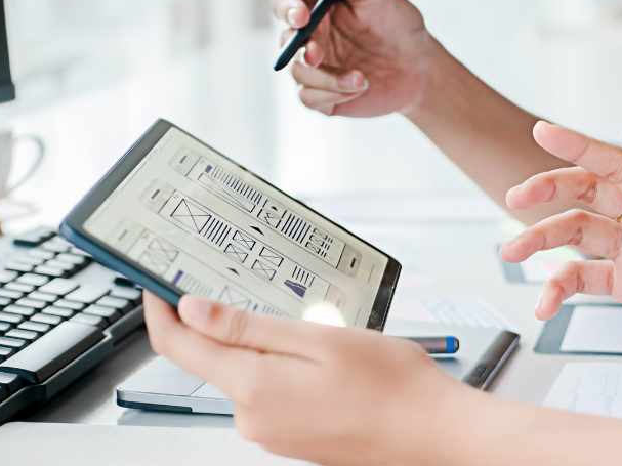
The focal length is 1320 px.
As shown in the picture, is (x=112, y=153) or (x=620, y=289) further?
(x=112, y=153)

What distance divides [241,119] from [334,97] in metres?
1.72

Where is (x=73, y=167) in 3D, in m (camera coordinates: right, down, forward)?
(-0.30, -0.08, 1.69)

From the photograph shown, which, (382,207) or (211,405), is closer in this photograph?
(211,405)

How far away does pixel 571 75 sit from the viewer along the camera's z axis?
424 centimetres

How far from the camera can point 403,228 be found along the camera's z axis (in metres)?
1.35

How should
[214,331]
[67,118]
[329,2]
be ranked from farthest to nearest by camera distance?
[67,118] > [329,2] > [214,331]

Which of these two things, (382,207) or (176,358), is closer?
(176,358)

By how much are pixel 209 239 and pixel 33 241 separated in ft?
1.34

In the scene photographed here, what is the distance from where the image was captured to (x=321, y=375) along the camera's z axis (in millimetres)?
621

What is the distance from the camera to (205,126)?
2623mm

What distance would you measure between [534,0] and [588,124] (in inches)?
99.5

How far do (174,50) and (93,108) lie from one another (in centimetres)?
173

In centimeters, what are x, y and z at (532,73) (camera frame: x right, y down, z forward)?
(73, -53, 433)

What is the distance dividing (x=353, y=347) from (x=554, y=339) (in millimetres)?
333

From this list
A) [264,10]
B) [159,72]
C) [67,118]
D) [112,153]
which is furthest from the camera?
[264,10]

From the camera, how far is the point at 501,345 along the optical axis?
88 cm

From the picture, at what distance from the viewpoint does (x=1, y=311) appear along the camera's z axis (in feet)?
2.83

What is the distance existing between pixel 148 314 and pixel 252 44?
366cm

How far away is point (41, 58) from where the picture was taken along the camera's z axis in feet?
9.97

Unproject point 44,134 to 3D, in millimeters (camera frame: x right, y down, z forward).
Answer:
(-391, -144, 1985)

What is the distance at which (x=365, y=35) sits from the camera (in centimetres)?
114

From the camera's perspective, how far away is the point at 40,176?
63.9 inches
